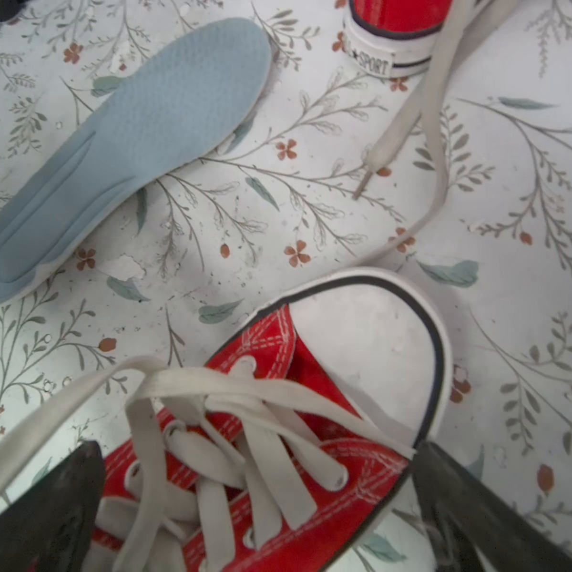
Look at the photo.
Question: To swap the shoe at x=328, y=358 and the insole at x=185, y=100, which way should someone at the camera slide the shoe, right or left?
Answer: Left.

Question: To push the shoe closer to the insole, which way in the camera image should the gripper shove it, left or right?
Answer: Left.

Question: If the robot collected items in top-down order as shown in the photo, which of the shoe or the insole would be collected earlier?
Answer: The insole.

